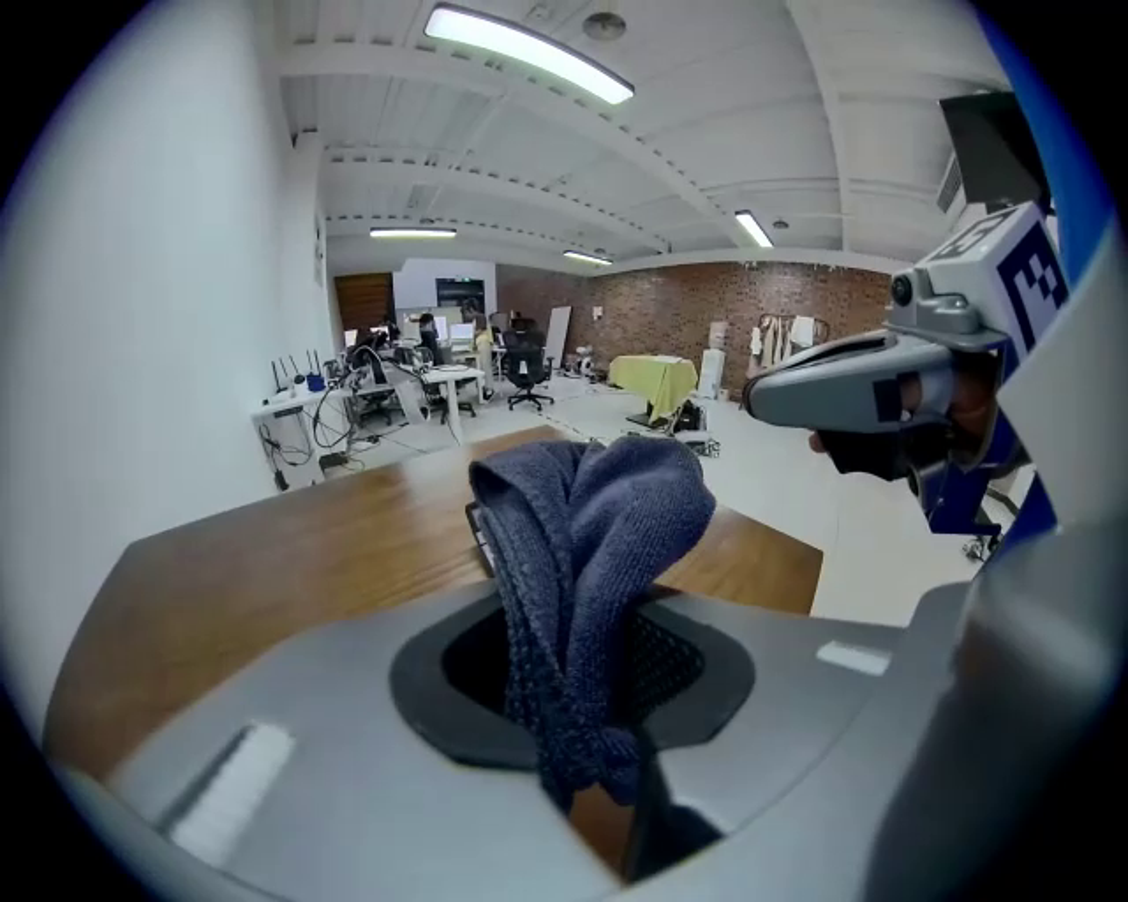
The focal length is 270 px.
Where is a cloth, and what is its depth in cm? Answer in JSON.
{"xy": [663, 381], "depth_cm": 240.3}
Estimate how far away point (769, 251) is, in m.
3.075
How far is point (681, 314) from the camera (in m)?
4.456
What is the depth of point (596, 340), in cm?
596.5
